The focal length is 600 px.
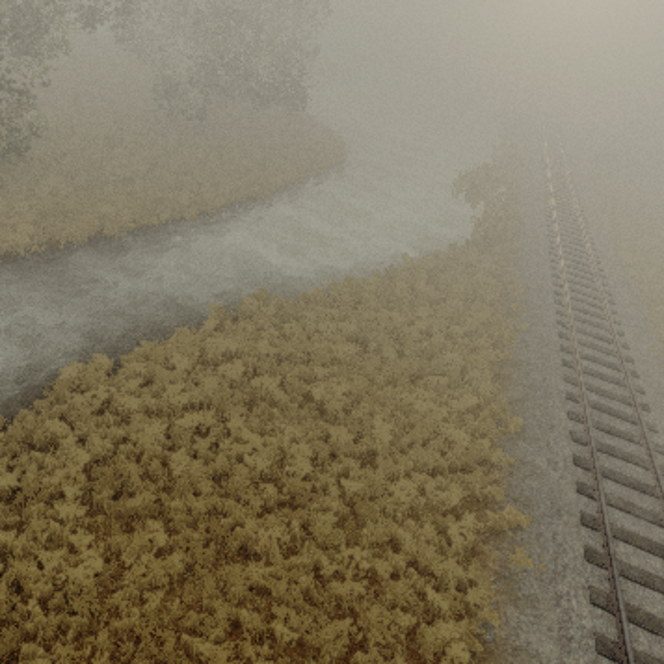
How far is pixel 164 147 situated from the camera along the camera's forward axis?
30.0 metres

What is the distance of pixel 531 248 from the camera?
29.8 m

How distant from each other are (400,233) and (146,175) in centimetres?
1254

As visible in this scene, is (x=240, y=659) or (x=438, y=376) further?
(x=438, y=376)

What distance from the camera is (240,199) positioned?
27.3m

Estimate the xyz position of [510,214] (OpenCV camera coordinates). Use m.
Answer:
(9.47, -6.42, 31.68)

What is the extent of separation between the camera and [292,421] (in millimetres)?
15236

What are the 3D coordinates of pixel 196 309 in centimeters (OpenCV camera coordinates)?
(-430, -80, 1865)

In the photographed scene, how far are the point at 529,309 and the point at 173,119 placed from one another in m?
24.4

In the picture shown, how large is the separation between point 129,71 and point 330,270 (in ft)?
110

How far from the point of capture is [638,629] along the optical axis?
1209 cm

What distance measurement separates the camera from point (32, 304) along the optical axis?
55.1 ft

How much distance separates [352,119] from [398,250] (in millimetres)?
29241

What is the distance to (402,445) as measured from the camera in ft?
50.4

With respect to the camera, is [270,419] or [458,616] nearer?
[458,616]

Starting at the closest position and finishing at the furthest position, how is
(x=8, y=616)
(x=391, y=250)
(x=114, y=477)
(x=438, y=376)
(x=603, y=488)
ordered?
(x=8, y=616) → (x=114, y=477) → (x=603, y=488) → (x=438, y=376) → (x=391, y=250)

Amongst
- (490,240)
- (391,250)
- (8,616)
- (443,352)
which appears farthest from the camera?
(490,240)

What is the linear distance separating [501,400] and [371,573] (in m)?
7.46

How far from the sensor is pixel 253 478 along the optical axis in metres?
13.5

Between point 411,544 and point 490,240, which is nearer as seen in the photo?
point 411,544

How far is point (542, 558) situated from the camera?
42.9 feet
